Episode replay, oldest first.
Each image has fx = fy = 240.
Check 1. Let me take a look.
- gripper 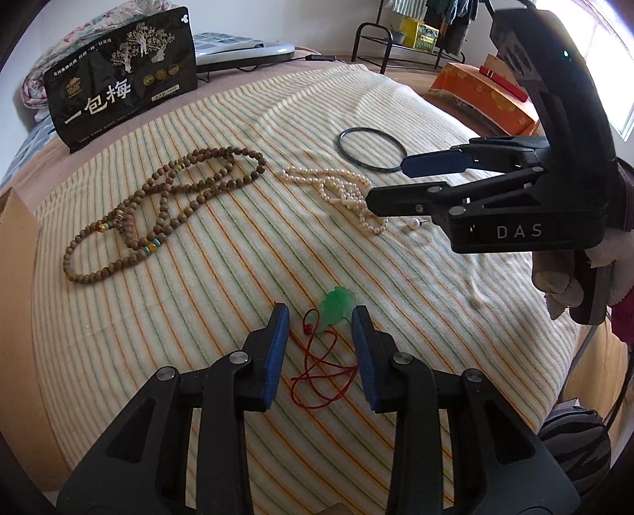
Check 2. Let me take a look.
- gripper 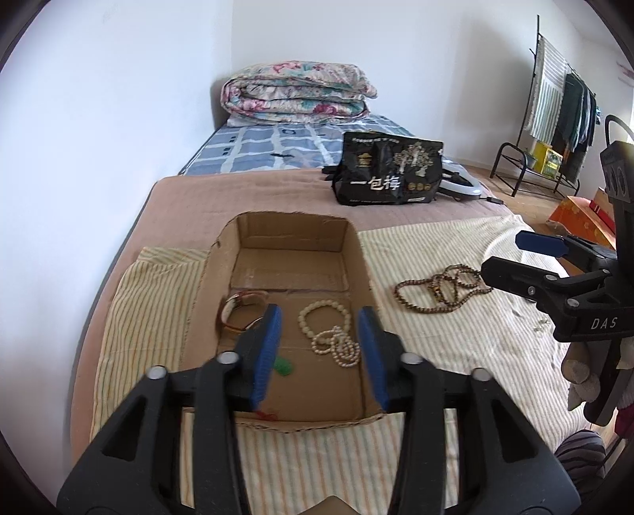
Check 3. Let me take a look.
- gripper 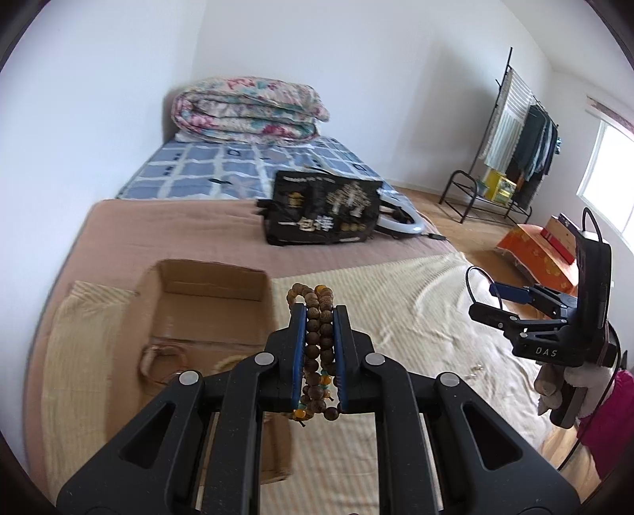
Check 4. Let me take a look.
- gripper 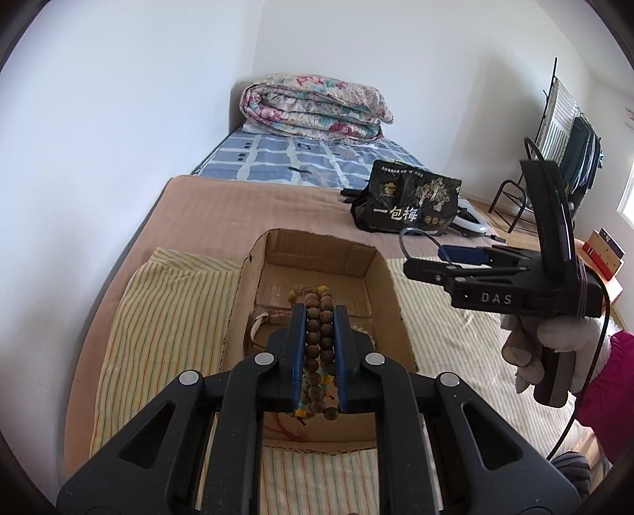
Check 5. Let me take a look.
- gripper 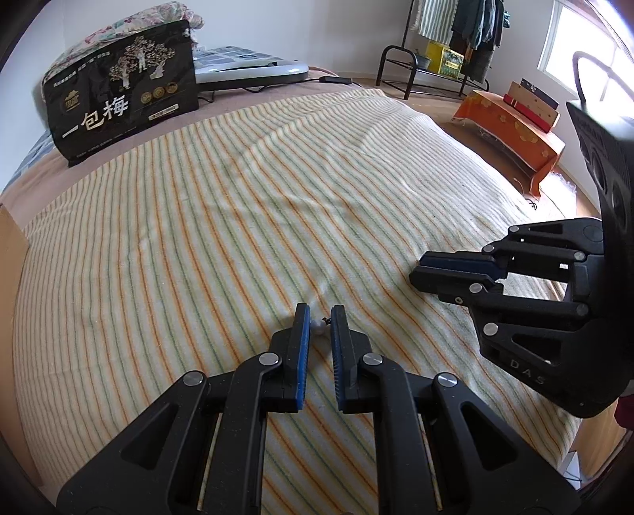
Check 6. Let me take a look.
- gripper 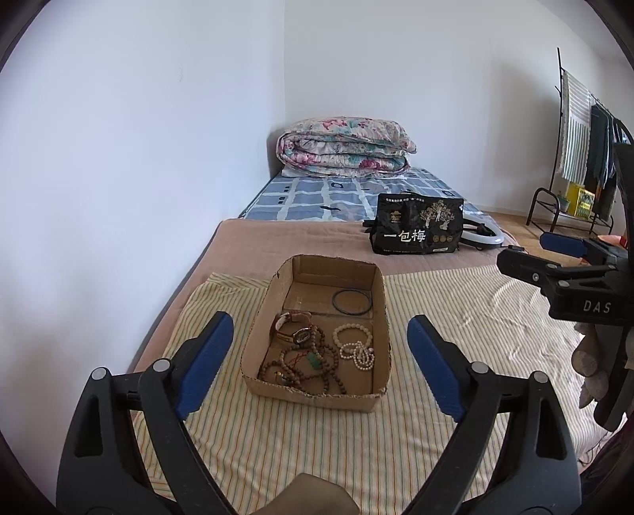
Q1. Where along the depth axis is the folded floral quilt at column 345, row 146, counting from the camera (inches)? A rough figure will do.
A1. Around 47 in.

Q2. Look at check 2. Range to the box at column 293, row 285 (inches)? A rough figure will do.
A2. Around 12 in.

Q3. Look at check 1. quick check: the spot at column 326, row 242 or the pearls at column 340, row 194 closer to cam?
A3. The spot at column 326, row 242.

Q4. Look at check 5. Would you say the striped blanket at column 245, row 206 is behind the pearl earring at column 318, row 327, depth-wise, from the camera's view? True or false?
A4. True.

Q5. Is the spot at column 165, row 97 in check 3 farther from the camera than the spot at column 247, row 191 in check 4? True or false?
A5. True.

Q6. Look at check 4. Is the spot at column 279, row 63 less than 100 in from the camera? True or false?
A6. True.

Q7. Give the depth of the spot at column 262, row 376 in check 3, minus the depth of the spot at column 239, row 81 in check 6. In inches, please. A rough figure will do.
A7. -24 in.

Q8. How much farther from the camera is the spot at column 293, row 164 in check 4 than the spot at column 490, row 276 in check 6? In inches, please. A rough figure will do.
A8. 10 in.

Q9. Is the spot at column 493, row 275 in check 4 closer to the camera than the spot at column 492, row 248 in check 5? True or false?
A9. False.

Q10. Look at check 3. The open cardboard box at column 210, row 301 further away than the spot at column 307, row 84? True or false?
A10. False.

